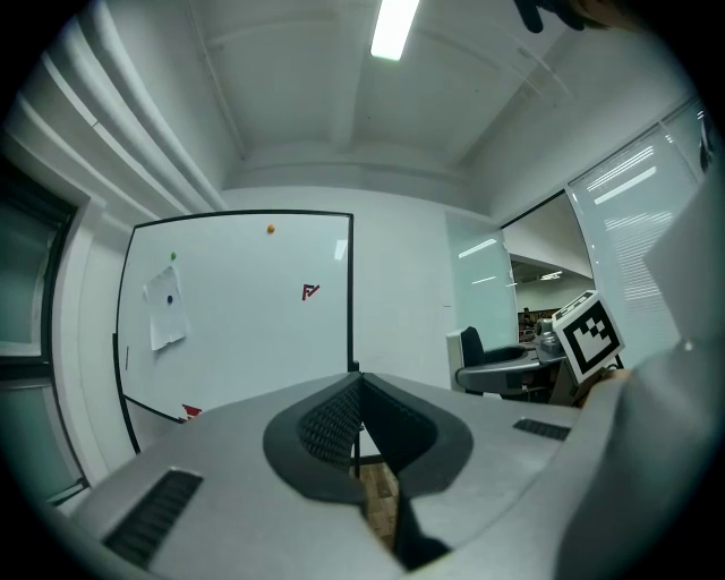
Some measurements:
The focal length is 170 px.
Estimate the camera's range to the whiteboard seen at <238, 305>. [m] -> The depth is 0.533 m.
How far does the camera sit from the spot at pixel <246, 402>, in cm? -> The camera is 6.3 cm from the spot at pixel <246, 402>.
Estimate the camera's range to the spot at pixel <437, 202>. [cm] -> The spot at pixel <437, 202> sits about 178.2 cm away.
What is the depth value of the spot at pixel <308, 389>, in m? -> It's 0.083 m away.
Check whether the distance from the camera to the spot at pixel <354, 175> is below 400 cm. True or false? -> True.
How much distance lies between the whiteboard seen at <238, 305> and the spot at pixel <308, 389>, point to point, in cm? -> approx 61.0 cm
